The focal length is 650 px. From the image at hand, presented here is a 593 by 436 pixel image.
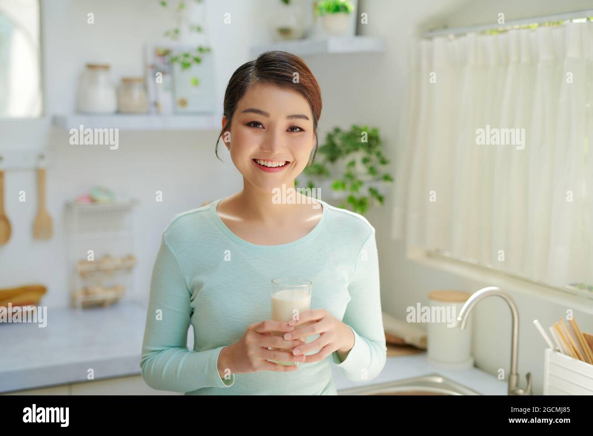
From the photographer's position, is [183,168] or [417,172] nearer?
[417,172]

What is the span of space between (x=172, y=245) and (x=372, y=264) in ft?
1.04

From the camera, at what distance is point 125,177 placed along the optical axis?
2629 millimetres

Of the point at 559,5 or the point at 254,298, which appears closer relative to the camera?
the point at 254,298

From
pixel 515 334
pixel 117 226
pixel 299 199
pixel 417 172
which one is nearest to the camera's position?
pixel 299 199

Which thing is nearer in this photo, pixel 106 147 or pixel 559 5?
pixel 559 5

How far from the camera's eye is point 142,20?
8.41ft

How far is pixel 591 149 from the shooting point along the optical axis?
1.60m

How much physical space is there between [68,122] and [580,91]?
5.43ft

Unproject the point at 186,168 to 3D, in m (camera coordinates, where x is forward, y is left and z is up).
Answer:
(2.74, 0.46, 0.21)

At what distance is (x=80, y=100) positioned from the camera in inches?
95.2

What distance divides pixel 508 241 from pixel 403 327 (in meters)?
0.51

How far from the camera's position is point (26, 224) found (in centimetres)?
249

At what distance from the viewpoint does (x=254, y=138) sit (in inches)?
37.4

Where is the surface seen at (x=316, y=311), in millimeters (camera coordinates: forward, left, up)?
(903, -28, -130)

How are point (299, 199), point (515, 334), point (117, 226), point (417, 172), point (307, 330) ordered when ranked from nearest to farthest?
point (307, 330) < point (299, 199) < point (515, 334) < point (417, 172) < point (117, 226)

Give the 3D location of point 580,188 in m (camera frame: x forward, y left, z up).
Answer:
(1.65, -0.72, 0.07)

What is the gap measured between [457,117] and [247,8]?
43.4 inches

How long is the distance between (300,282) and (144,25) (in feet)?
6.35

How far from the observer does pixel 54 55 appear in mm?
2451

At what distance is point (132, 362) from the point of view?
2031mm

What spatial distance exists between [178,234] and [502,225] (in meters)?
1.19

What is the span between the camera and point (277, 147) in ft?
3.07
